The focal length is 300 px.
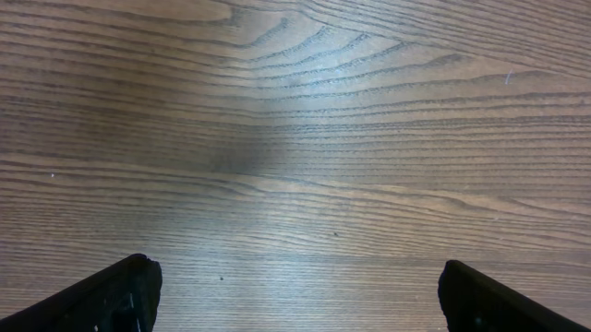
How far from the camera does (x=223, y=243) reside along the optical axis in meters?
0.258

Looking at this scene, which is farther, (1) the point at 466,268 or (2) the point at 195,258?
(2) the point at 195,258

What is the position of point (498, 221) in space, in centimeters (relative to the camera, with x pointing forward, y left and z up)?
(30.4, -20.6, -5.7)

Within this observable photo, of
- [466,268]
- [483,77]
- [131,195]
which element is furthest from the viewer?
[483,77]

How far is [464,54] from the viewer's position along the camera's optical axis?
0.245 m

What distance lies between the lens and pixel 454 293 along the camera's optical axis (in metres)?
0.087

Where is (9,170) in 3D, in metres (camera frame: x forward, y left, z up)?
(0.212, 0.205, -0.002)

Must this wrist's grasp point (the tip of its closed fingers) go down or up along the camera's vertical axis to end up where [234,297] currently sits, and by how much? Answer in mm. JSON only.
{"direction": "down", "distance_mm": 87}

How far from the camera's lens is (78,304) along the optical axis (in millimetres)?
64

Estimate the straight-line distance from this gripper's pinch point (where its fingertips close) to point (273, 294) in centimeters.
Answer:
20.8

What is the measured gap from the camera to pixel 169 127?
0.728 ft

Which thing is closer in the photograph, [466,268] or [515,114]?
[466,268]

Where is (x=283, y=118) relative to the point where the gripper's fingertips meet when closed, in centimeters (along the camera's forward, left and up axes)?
(14.0, 0.9, 7.1)

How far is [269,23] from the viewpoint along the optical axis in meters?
0.213

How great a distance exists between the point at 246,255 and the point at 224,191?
0.064m

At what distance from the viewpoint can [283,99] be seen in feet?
0.755

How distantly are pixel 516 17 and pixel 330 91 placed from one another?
0.167 m

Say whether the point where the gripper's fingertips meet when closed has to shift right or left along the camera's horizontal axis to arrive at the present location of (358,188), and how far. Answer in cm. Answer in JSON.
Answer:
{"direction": "right", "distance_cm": 5.5}

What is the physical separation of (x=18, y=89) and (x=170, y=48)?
4.08 inches

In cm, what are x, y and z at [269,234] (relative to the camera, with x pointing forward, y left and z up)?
(26.3, 2.5, -6.0)

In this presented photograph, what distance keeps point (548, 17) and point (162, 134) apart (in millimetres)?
326

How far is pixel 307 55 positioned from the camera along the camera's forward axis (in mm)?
224

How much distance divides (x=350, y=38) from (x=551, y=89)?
198 mm

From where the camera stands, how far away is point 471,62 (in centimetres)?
24.8

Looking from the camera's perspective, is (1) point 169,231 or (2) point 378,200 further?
(2) point 378,200

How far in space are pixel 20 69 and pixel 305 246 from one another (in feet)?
0.806

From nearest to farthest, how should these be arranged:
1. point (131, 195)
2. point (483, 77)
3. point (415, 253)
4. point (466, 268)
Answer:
point (466, 268) < point (131, 195) < point (483, 77) < point (415, 253)
